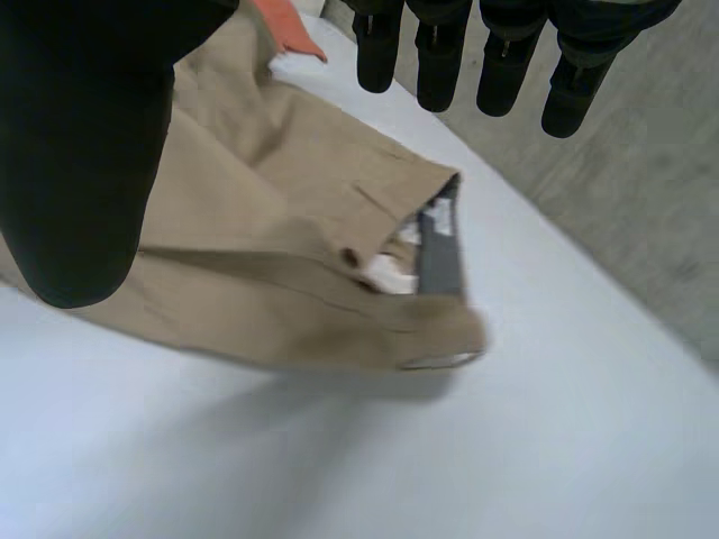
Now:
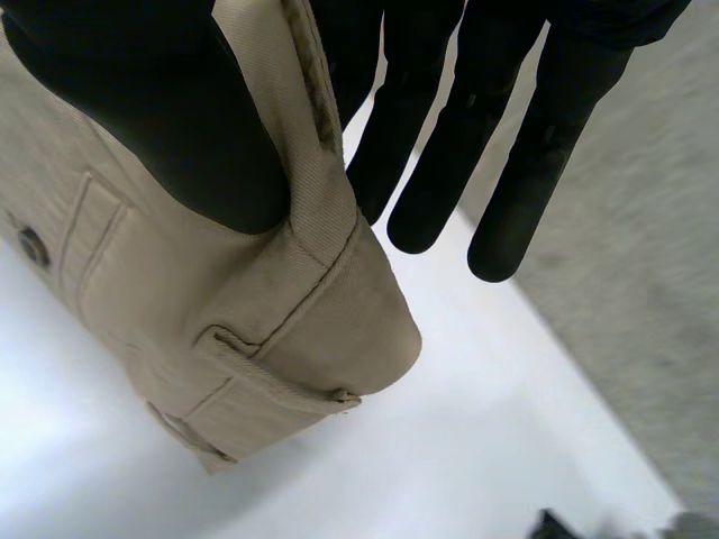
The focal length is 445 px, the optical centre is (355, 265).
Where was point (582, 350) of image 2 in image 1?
out of view
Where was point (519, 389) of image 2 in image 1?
[694, 441]
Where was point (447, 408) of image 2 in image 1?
[620, 482]
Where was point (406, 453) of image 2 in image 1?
out of view
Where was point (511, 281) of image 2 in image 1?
[633, 300]
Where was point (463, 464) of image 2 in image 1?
out of view
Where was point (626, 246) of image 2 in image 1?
out of view
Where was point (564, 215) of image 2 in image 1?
[696, 212]
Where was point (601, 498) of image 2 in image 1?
out of view
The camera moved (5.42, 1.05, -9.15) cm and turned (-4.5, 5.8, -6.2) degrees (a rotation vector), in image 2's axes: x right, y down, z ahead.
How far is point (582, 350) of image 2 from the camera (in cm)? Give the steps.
Same point in image 1: out of view, so can't triangulate
Depth ≈ 67.8 cm
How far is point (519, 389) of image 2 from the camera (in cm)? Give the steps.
Same point in image 1: (694, 441)
Lens distortion: small
With the camera's turn undone = (694, 441) rotated by (4.5, -5.8, 6.2) degrees = (603, 422)
Shift in x = 603 − 519 = 84 px
Pixels from centre = 603 − 355 = 248 px
Depth = (focal length × move right − pixels from centre × move ahead) / shift = (445 × 5.42 − 248 × (-9.15)) / 84 = (2411.9 − (-2269.2)) / 84 = 4681.1 / 84 = 55.7 cm
